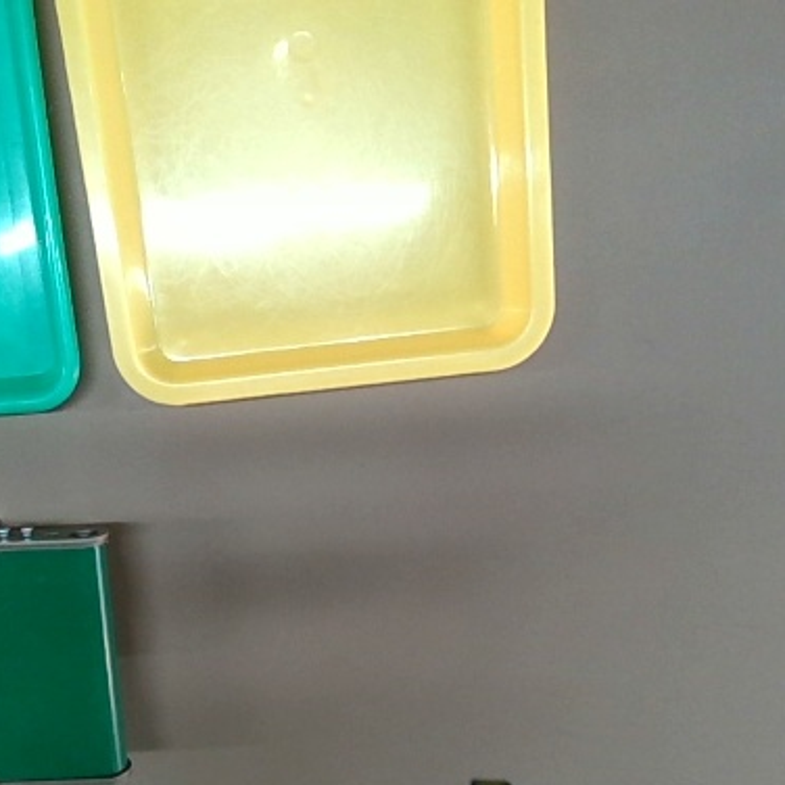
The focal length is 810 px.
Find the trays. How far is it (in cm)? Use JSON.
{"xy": [310, 366], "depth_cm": 49.0}
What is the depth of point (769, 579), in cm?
54.6
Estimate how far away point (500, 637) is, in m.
0.555
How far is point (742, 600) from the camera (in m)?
0.549
